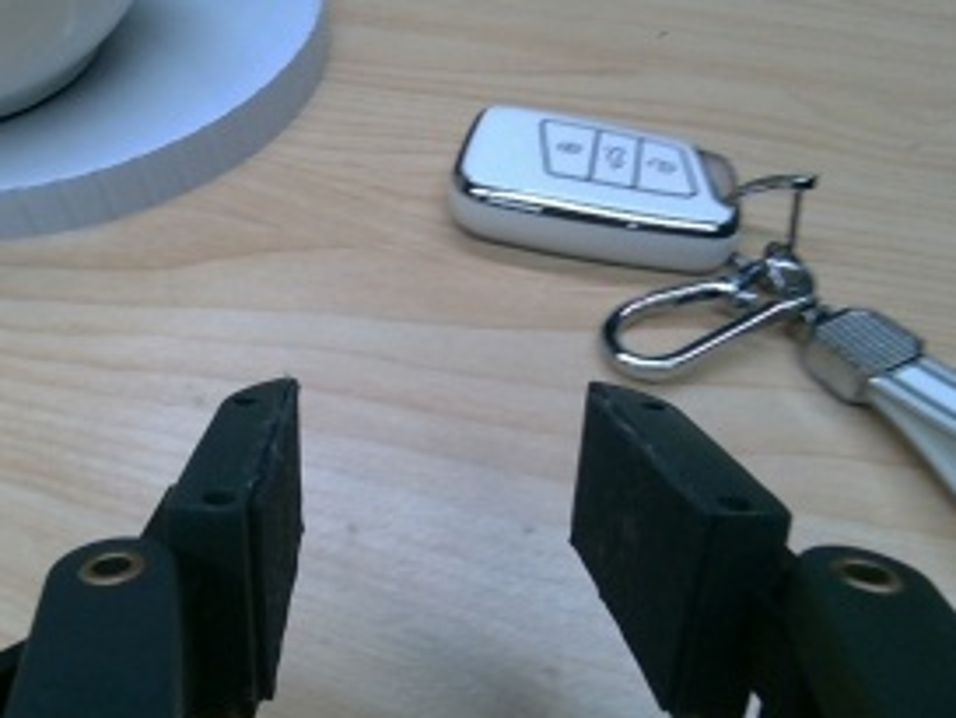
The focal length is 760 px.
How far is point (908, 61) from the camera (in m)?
0.223
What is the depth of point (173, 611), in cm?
6.3
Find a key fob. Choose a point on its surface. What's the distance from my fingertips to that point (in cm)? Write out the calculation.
Where the fingertips would meet: pixel (437, 460), depth ≈ 11.2 cm
Key fob: pixel (583, 187), depth ≈ 17.3 cm
Ahead = object depth − fingertip depth = 17.3 − 11.2 = 6.1 cm
Right of the fingertips ≈ 3.8 cm
Down from the fingertips ≈ -5.9 cm
Straight-line distance = √(ahead² + right² + down²) = √(6.1² + 3.8² + (-5.9)²) = 9.3 cm
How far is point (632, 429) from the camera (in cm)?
8.8
